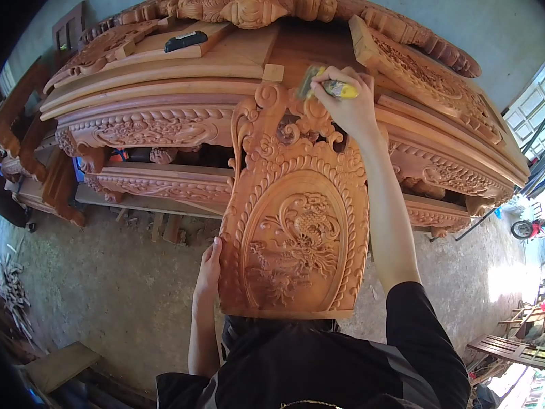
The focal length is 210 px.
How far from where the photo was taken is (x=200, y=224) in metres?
1.676

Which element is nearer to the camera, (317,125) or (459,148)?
(317,125)

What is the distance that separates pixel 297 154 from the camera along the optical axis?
0.433 metres

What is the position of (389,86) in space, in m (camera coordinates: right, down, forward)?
(0.280, -0.296, 0.396)

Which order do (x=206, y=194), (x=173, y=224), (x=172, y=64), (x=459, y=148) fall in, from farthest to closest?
(x=173, y=224)
(x=206, y=194)
(x=459, y=148)
(x=172, y=64)

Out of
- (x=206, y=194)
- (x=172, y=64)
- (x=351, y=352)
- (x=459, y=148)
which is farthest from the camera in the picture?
(x=206, y=194)

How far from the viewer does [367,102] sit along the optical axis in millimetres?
276

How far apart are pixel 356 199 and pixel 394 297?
0.247 meters

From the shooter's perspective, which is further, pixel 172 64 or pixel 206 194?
pixel 206 194

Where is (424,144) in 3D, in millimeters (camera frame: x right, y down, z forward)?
(470, -192, 506)

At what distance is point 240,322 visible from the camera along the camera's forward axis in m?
0.486

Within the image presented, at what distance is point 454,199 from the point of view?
108.2cm

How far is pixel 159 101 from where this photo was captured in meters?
0.469

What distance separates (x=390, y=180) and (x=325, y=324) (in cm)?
41.9

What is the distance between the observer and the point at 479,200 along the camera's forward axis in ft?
2.389

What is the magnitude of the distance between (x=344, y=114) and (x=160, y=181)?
0.867 meters

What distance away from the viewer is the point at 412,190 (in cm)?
98.4

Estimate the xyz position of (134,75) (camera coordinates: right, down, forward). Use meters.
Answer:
(-0.393, -0.354, 0.401)

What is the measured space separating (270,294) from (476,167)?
89.7 centimetres

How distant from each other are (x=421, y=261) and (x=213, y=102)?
2241 millimetres

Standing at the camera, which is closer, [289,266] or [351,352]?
[351,352]

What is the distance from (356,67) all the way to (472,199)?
102.5 centimetres

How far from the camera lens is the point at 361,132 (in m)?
0.291
